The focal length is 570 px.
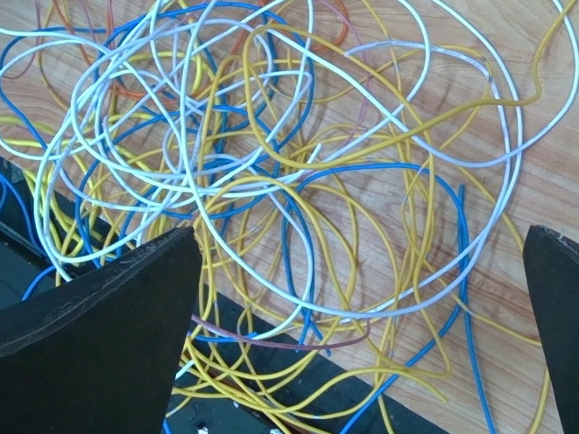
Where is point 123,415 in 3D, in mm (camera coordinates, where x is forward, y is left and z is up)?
(111, 30, -36)

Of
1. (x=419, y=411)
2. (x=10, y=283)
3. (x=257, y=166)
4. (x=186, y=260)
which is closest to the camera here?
(x=186, y=260)

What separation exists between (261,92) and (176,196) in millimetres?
72

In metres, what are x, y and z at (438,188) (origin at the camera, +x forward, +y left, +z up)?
(0.246, -0.067, 0.013)

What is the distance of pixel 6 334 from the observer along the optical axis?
8.7 cm

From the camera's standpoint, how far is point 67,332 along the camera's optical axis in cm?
9.1

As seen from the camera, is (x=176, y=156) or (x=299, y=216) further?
(x=176, y=156)

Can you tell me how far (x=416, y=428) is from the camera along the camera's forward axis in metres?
0.244

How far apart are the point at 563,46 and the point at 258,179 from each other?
5.67 inches

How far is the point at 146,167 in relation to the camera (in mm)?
295

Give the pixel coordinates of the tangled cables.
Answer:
(270, 130)

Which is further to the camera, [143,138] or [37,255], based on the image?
[37,255]

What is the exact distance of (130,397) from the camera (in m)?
0.114

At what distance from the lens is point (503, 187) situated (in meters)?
0.230

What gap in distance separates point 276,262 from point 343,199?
0.145ft

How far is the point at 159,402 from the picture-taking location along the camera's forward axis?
5.04 inches

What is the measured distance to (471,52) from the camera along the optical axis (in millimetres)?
227

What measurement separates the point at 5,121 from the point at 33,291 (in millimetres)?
95
